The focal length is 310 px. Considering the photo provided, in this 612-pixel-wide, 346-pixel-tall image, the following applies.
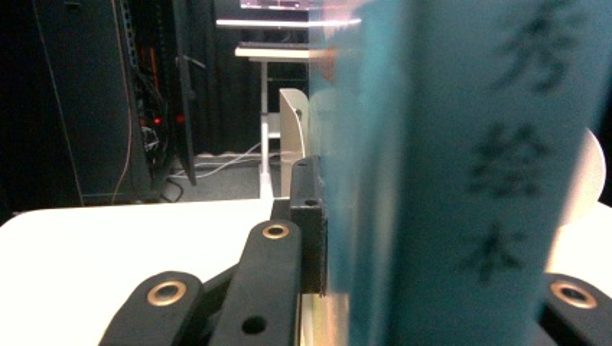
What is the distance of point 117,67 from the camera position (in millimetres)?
1116

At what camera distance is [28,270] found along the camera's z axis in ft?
0.963

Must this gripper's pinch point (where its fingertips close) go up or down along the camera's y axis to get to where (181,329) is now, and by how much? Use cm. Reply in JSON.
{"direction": "down", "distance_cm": 2.0}

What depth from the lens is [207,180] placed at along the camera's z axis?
6.167ft

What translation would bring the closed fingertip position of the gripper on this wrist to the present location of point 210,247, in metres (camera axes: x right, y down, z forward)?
(-0.112, 0.072, 0.222)

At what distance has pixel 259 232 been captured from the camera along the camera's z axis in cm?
8.0

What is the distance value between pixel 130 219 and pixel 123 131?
1002 mm

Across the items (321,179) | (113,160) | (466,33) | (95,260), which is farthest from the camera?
(113,160)

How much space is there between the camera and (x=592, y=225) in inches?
16.13

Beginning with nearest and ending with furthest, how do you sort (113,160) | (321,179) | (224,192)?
1. (321,179)
2. (113,160)
3. (224,192)

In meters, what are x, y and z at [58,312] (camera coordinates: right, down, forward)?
(-0.202, 0.113, 0.253)

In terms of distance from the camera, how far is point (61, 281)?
0.927 feet

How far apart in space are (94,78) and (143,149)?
324mm

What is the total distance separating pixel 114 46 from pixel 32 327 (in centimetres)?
111.3

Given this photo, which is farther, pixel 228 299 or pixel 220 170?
pixel 220 170

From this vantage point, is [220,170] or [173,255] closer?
[173,255]

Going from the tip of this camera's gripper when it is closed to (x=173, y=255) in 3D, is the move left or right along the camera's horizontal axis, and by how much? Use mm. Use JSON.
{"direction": "left", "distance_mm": 145}

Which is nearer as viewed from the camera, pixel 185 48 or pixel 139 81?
pixel 185 48

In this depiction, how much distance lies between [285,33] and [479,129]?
69.97 inches

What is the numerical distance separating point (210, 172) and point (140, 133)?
0.738m

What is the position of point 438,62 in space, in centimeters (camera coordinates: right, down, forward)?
(1.6, -1.3, 3.7)

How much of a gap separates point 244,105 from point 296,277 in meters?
2.040

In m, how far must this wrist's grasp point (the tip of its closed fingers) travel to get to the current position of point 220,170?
1.989

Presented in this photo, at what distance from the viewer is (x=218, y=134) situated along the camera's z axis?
206.0 cm

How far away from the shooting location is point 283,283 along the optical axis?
0.209ft

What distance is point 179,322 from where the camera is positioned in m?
0.057

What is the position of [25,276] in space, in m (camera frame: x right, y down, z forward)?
(-0.259, 0.095, 0.287)
